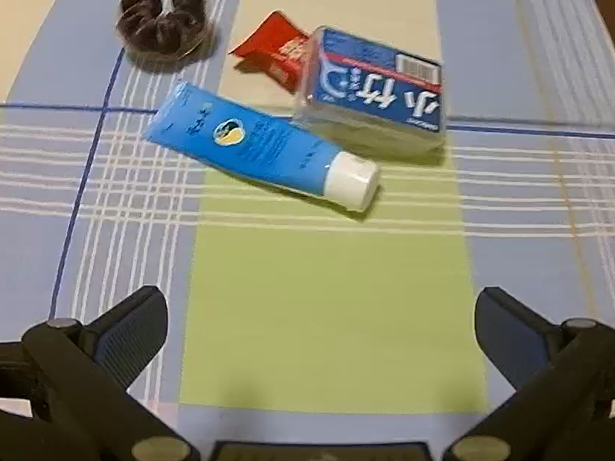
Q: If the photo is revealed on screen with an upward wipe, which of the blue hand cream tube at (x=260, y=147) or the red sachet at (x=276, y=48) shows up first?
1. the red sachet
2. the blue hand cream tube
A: 2
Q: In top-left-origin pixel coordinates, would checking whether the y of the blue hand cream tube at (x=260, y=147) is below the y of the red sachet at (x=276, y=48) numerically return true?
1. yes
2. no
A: 2
